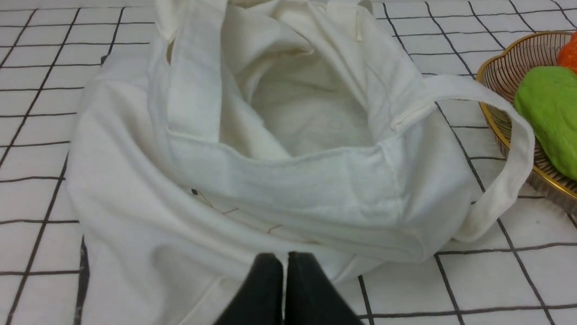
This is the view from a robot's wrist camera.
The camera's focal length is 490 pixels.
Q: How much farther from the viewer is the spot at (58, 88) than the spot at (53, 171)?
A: Approximately 7.4 centimetres
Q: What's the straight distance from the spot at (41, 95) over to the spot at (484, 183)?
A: Approximately 35.4 centimetres
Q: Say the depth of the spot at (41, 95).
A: Approximately 40.6 centimetres
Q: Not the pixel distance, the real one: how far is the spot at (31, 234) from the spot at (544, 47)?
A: Approximately 41.8 centimetres
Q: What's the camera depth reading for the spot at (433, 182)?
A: Approximately 22.6 centimetres
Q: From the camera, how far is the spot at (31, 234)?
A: Approximately 29.7 centimetres
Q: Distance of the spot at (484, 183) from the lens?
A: Approximately 34.1 centimetres
